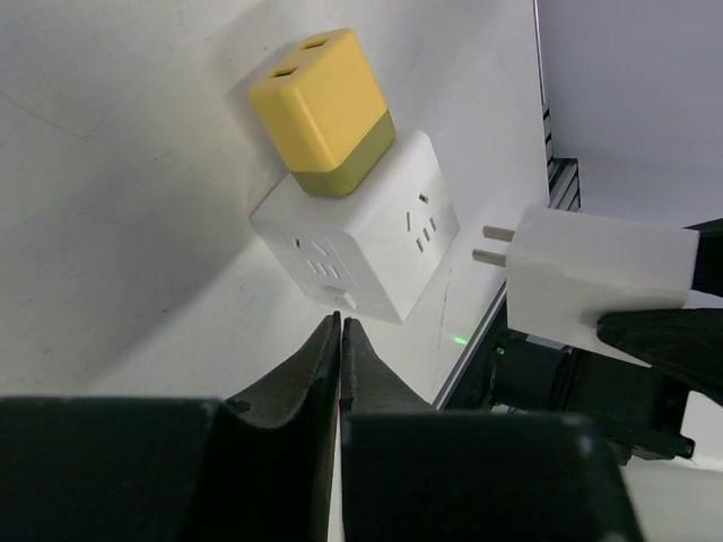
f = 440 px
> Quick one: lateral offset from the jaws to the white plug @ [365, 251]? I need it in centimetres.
0.8 centimeters to the right
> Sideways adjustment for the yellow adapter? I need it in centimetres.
0.8 centimeters to the left
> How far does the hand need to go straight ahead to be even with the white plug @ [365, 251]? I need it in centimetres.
2.6 centimeters
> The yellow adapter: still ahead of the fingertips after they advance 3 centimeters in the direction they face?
yes
